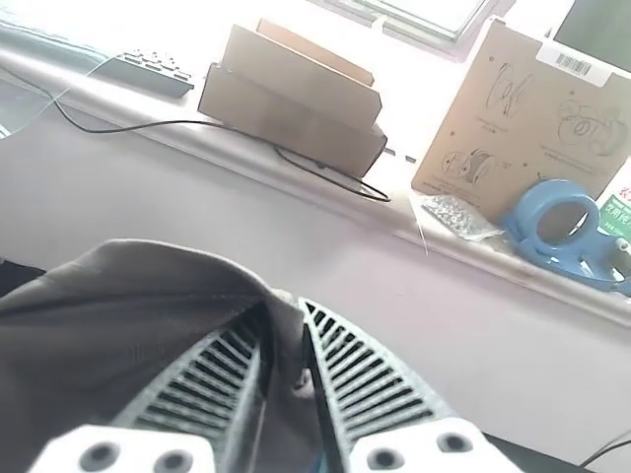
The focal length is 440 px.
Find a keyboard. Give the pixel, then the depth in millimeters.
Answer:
(148, 72), 497 millimeters

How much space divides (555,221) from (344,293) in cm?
27.3

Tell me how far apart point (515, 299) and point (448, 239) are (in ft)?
0.376

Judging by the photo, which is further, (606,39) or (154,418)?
(606,39)

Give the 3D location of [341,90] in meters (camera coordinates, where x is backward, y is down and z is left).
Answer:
(-0.470, -0.155, -0.013)

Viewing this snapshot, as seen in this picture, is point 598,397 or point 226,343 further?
point 598,397

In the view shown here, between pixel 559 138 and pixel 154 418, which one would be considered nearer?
pixel 154 418

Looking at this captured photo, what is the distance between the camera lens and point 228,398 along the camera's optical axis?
0.093 meters

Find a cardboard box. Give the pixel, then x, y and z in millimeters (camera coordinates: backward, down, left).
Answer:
[291, 95], at (-478, -152, 41)

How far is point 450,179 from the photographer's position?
54.5 centimetres

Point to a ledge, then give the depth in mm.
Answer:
(325,188), 489 mm

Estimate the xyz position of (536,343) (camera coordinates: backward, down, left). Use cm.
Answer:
(-55.4, 13.2, -25.7)

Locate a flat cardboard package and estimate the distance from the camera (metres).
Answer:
(541, 108), 0.493 metres

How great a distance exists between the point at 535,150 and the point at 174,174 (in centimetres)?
41.0

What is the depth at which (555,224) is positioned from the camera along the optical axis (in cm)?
55.0

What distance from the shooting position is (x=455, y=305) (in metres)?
0.543

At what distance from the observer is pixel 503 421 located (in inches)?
24.05

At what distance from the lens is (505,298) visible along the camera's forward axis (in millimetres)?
528

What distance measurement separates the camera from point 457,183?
0.547 m

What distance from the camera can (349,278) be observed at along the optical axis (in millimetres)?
538

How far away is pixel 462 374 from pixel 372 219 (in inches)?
10.08

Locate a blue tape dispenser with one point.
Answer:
[562,231]
